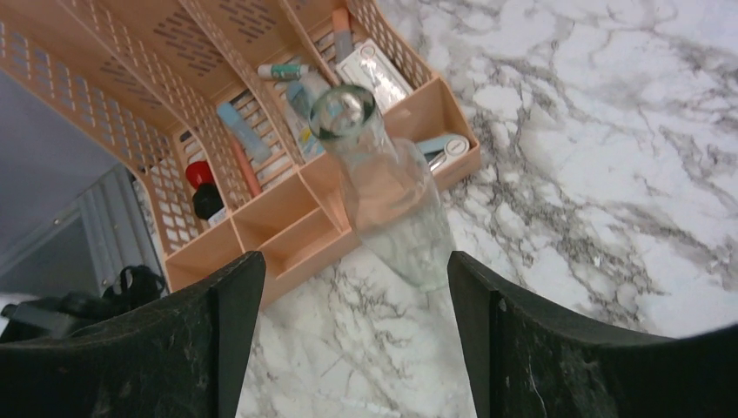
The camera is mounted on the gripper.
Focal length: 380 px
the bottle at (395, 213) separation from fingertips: 2.3 inches.
